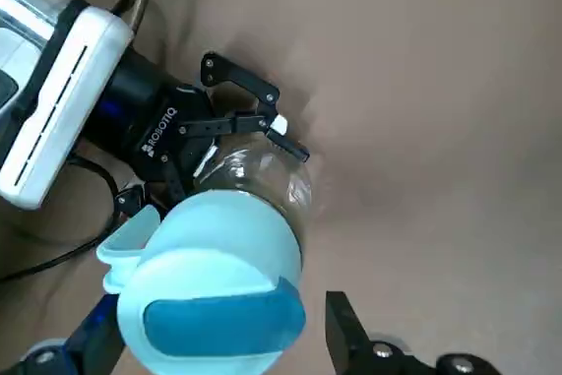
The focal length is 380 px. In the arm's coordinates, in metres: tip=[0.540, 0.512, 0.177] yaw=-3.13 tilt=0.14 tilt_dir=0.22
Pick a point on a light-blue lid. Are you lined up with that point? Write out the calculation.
Light-blue lid: pixel (213, 287)
Going straight down, the gripper lands at: (227, 299)
Error right in the image ≈ 0.002 m
Error up in the image ≈ 0.021 m
Image right, in the arm's axes = (cos(yaw), sin(yaw)) = (cos(-3.13), sin(-3.13)) = (-1.000, -0.012)
Image up, in the arm's axes = (-sin(yaw), cos(yaw)) = (0.012, -1.000)
Move = error right × image right + error up × image up = 0.002 × (-1.000, -0.012) + 0.021 × (0.012, -1.000) = (-0.002, -0.021) m
Goal = tip + move = (0.540, 0.512) + (-0.002, -0.021) = (0.538, 0.491) m
Length of the move = √((-0.002)² + (-0.021)²) = 0.021 m
Lined up (within 0.02 m)? 0.021 ≥ 0.02, so no
